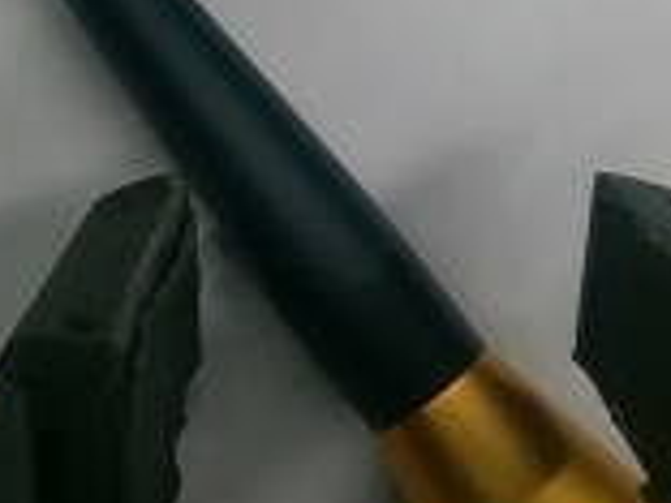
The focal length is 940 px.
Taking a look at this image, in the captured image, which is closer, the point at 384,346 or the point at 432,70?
the point at 384,346

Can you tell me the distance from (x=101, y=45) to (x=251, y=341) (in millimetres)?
42

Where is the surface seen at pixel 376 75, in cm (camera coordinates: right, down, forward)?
(0.5, -2.4, 12.6)

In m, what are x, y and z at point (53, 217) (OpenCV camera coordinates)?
(-0.036, -0.004, 0.117)

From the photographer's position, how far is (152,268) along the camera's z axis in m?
0.081

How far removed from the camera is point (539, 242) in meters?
0.128

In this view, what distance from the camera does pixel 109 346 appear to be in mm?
67

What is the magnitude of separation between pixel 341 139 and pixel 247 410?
0.037m

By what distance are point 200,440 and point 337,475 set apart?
0.71 inches

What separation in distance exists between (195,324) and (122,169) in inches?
0.91

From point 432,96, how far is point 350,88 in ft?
0.037

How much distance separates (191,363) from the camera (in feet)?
0.310

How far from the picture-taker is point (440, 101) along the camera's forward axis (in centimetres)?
12.7

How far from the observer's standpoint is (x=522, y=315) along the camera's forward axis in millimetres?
127

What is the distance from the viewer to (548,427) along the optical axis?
4.16 inches

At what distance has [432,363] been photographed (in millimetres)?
105

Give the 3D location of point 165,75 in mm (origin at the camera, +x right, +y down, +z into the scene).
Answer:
(-20, -21, 110)

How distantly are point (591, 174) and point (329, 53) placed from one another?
4.0cm

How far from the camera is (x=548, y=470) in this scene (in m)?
0.104
